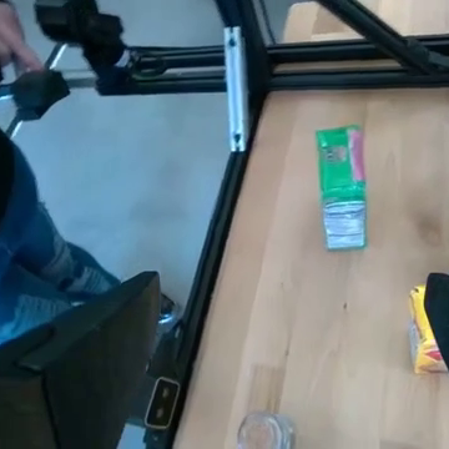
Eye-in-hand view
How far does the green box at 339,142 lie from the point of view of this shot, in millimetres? 358 mm
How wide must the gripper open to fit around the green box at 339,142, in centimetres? 3.6 cm
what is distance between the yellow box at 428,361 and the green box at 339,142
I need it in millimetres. 196 mm
